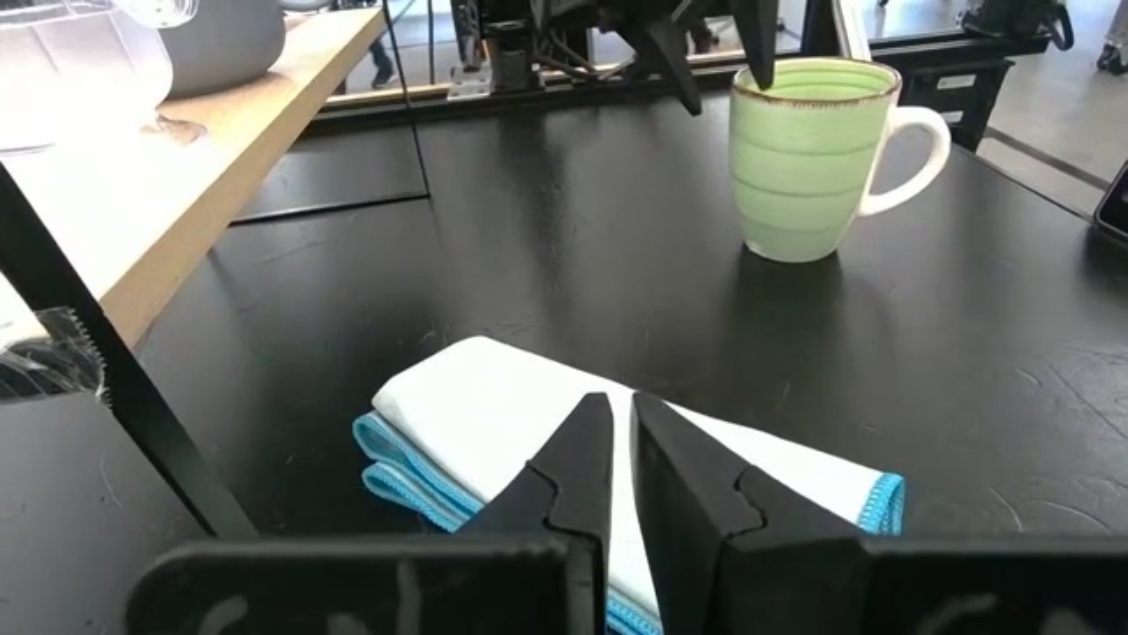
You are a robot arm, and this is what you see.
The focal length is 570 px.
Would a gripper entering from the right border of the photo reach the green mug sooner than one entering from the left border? Yes
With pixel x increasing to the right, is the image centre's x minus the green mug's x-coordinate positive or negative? Negative
